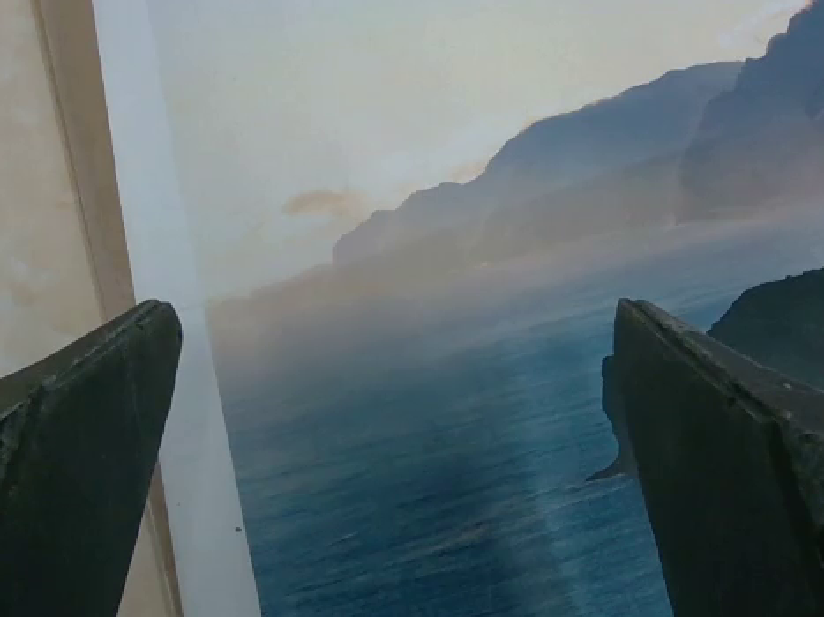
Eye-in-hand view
Would you say the brown backing board near (66, 103) is left or right of the gripper? Answer in a sentence.
Answer:
With the gripper as reference, the brown backing board near (66, 103) sits to the left.
How far in front of the end effector tip, along its axis, is the brown backing board near (66, 103) in centimetres? Answer in a sentence.
Answer:
Measured along the approach axis, the fingertips are short of the brown backing board near (66, 103) by 9.7cm.
